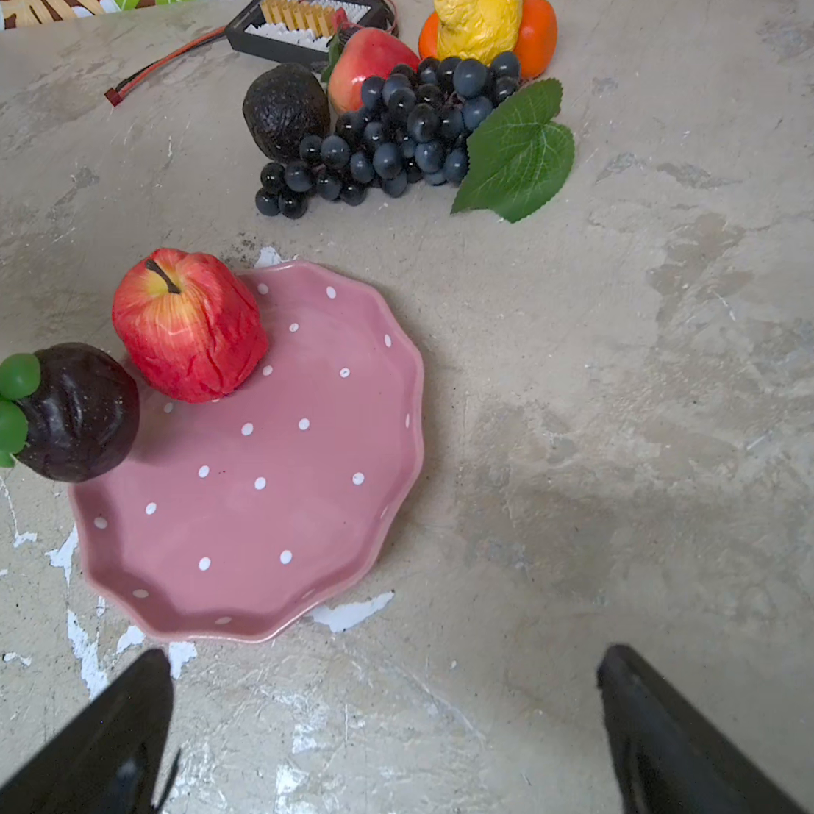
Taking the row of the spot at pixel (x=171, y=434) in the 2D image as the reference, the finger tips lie below it.
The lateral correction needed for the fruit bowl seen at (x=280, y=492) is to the left.
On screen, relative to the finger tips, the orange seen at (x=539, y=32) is higher.
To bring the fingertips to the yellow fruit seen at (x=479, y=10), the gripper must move 56 millimetres right, 147 millimetres up and 293 millimetres forward.
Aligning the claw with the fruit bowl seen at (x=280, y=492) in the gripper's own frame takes 52 millimetres left and 65 millimetres down.
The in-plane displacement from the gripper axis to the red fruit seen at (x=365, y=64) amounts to 12 millimetres left and 125 millimetres up.
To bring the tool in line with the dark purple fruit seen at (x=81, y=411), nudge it left.
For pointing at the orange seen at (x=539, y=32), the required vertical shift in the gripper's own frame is up.
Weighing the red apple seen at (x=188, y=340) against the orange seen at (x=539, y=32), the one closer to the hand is the red apple.
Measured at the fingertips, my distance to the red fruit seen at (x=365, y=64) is 344 millimetres.
